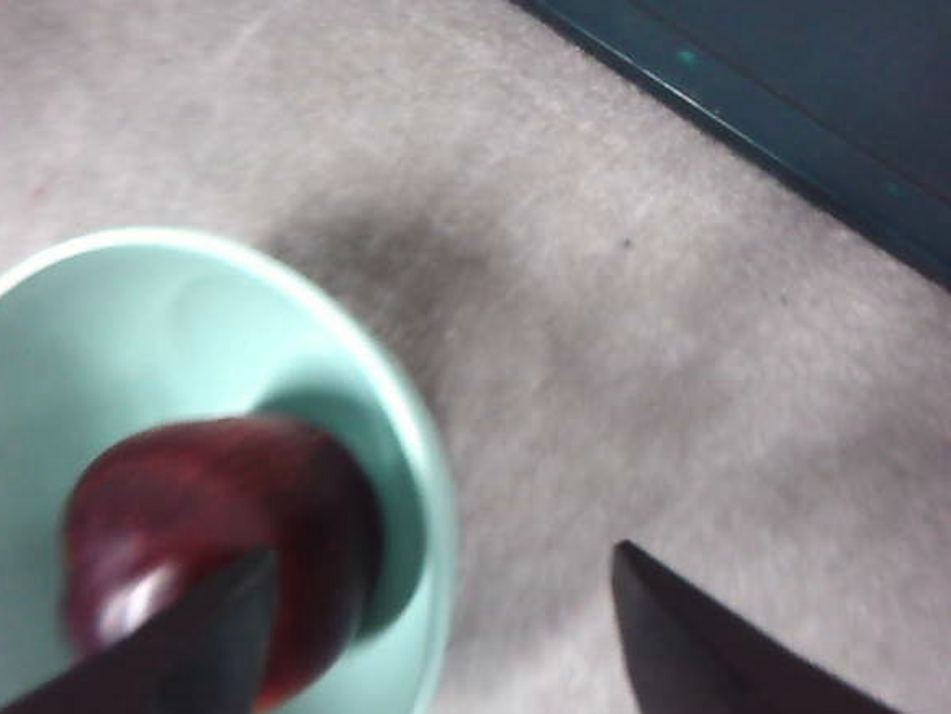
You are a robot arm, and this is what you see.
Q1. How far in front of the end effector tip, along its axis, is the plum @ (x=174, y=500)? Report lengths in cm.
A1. 1.5 cm

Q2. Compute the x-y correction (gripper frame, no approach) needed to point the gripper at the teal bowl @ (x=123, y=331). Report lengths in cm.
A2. left: 6.8 cm / up: 2.7 cm

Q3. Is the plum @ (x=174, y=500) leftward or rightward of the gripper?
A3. left

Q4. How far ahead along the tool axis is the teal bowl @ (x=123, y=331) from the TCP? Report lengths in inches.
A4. 1.8 in

